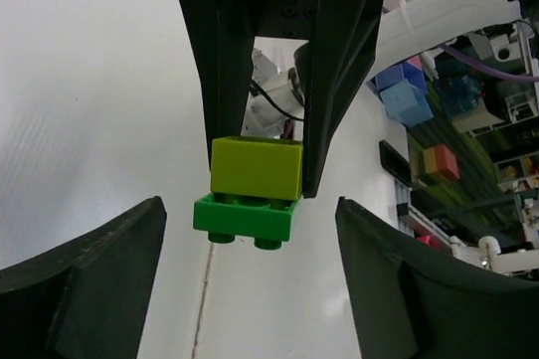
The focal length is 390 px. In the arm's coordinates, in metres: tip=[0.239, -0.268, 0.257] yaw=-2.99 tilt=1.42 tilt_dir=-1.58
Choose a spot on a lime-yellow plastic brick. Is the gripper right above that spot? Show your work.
Lime-yellow plastic brick: pixel (250, 166)
Where the gripper would land: (248, 208)
Offset right in the image ≈ -0.013 m
Offset up in the image ≈ 0.007 m
Image right, in the arm's axes = (cos(yaw), sin(yaw)) = (cos(-2.99), sin(-2.99)) = (-0.989, -0.151)
Image up, in the arm's axes = (-sin(yaw), cos(yaw)) = (0.151, -0.989)
Move = offset right × image right + offset up × image up = -0.013 × (-0.989, -0.151) + 0.007 × (0.151, -0.989) = (0.014, -0.005) m
Target = tip + move = (0.239, -0.268) + (0.014, -0.005) = (0.253, -0.273) m
Distance to move = √(0.014² + (-0.005)²) = 0.015 m
Lined up (within 0.02 m)? 0.015 < 0.02, so yes
